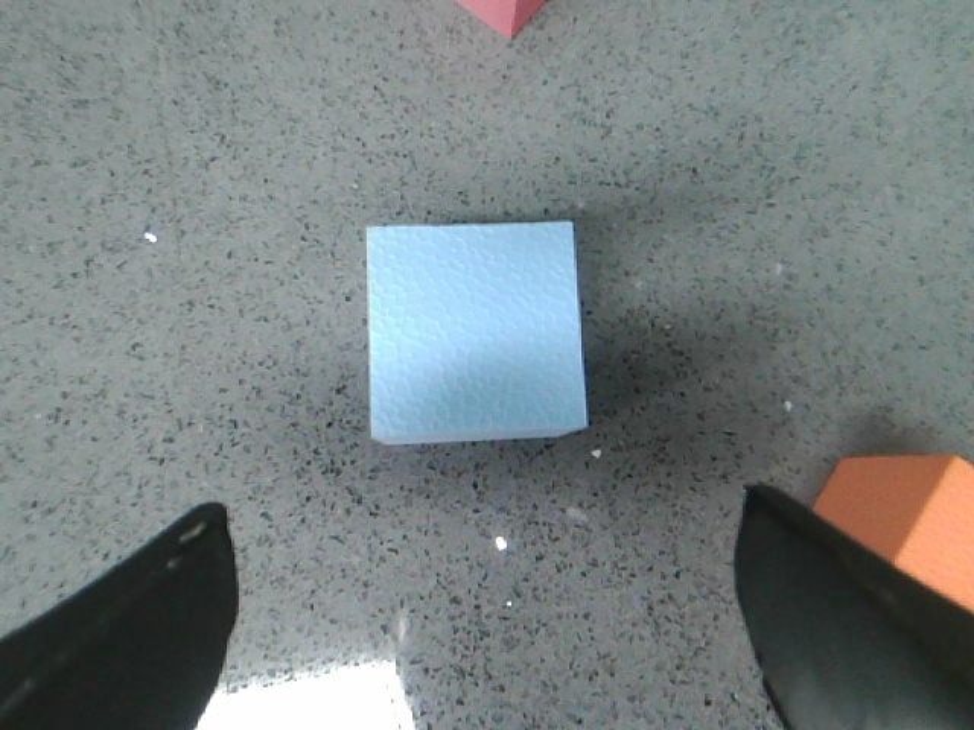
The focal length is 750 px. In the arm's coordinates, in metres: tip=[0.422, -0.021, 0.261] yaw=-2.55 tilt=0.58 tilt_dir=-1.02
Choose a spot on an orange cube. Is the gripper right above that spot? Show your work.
Orange cube: at (901, 507)
Going straight down, the gripper lands at: (487, 534)
Gap right in the picture ≈ 0.116 m
Gap up in the picture ≈ 0.006 m
Picture right, in the arm's axes = (cos(yaw), sin(yaw)) = (cos(-2.55), sin(-2.55)) = (-0.830, -0.558)
Picture up, in the arm's axes = (-sin(yaw), cos(yaw)) = (0.558, -0.830)
Move = gap right × picture right + gap up × picture up = 0.116 × (-0.830, -0.558) + 0.006 × (0.558, -0.830) = (-0.093, -0.070) m
Target = tip + move = (0.422, -0.021) + (-0.093, -0.070) = (0.329, -0.091) m
Distance to move = √((-0.093)² + (-0.070)²) = 0.116 m
Lined up (within 0.02 m)? 0.116 ≥ 0.02, so no
